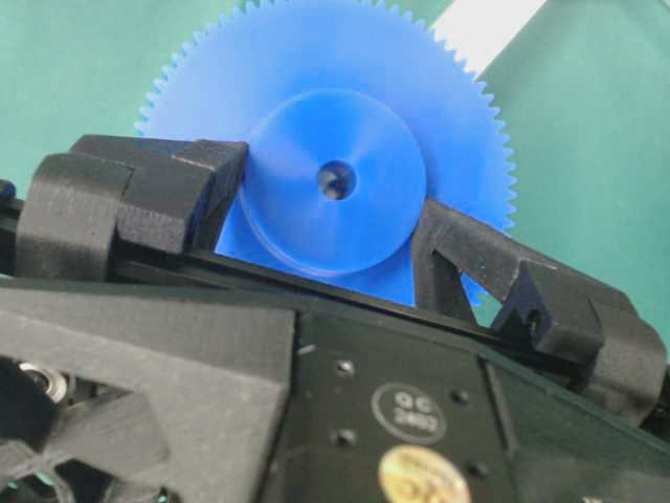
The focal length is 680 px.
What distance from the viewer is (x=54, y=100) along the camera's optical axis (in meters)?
0.273

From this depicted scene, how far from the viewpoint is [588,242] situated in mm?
279

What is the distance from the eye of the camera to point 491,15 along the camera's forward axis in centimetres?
27.3

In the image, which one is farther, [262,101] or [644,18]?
[644,18]

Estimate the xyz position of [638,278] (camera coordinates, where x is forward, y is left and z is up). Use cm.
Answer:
(28.0, -12.7, -0.7)

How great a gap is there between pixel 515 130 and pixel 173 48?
0.142 meters

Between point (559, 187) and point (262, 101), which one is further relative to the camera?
point (559, 187)

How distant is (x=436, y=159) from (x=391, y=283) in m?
0.035

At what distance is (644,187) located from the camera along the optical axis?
27.8 centimetres

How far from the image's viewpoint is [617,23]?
0.274m

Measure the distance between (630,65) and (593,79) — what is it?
0.053ft

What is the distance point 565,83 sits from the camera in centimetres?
27.5

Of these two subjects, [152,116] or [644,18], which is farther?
[644,18]

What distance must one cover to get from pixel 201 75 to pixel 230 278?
2.80 inches

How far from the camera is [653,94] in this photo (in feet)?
0.905

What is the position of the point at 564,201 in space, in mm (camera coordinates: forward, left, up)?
(278, -96, 24)

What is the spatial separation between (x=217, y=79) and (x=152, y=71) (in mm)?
112

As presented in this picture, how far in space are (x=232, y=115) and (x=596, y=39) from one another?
17.4 centimetres

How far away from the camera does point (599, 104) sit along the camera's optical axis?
0.905 feet

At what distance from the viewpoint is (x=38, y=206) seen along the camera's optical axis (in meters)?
0.111

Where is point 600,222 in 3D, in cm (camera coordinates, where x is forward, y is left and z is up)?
(27.8, -11.0, 1.6)
